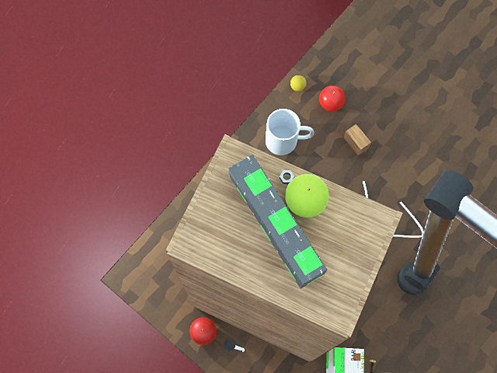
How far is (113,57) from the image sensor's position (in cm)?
282.1

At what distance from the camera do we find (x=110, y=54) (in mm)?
2825

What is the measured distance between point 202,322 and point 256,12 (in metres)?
1.606

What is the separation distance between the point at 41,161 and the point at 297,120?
1324 millimetres

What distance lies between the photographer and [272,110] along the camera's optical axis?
1.820 meters

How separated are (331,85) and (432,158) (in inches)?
12.03

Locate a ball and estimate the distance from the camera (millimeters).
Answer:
(298, 83), 1801 millimeters

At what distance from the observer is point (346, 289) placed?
3.522 ft

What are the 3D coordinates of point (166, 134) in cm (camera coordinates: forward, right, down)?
(273.3, -30.7, -19.6)

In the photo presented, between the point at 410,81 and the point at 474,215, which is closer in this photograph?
the point at 474,215

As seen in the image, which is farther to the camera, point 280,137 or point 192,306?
point 280,137

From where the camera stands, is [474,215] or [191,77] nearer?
[474,215]

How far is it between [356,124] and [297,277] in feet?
2.615

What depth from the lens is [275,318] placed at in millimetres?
1221

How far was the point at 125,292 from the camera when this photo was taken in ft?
5.539

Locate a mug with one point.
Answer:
[284,129]

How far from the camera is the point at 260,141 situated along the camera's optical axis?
1.797 metres

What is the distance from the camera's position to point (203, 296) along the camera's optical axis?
1.393 m

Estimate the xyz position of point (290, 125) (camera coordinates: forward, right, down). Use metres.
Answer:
(1.781, 0.101, -0.149)
